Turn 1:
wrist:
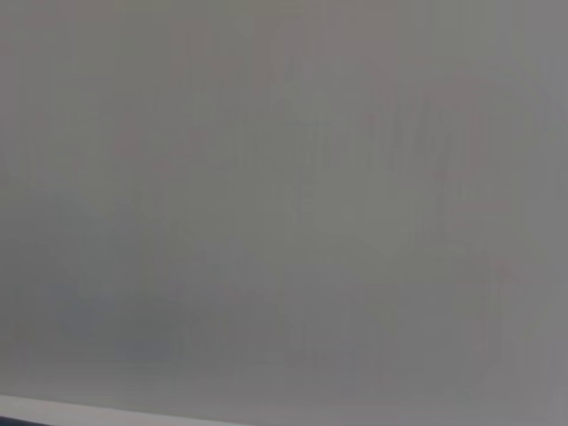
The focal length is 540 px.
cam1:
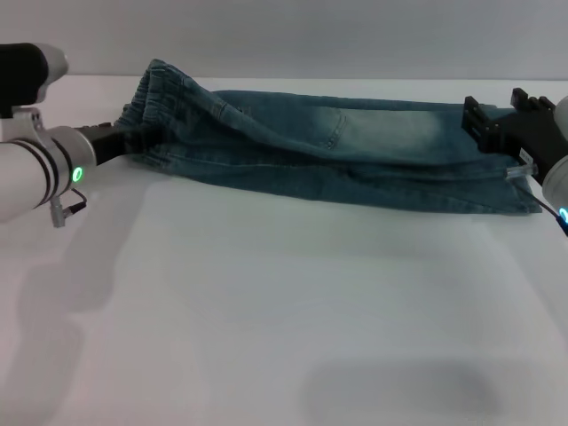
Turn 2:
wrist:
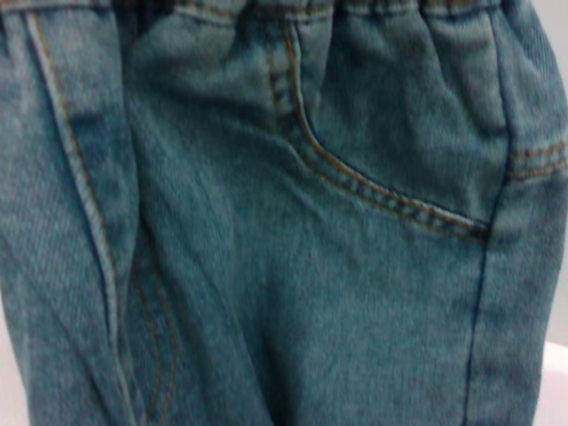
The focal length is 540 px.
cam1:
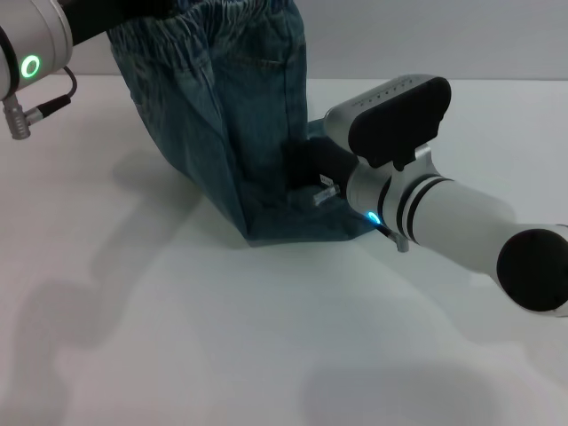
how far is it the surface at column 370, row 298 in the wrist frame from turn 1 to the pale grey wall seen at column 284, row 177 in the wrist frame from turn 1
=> About 10.0 centimetres.
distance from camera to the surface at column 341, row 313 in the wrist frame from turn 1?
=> About 36.8 centimetres.
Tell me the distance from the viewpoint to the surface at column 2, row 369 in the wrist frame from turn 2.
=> About 32.9 centimetres.
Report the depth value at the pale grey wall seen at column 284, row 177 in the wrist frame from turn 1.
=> About 34.9 centimetres.
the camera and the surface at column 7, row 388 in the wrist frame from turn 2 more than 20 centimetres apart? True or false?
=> True.
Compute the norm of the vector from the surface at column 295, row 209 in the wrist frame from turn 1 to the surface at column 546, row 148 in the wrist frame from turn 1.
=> About 15.5 centimetres.
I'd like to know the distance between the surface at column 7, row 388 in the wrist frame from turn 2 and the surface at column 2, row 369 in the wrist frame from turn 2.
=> About 1.8 centimetres.
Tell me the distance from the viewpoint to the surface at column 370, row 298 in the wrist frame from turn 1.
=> About 36.2 centimetres.
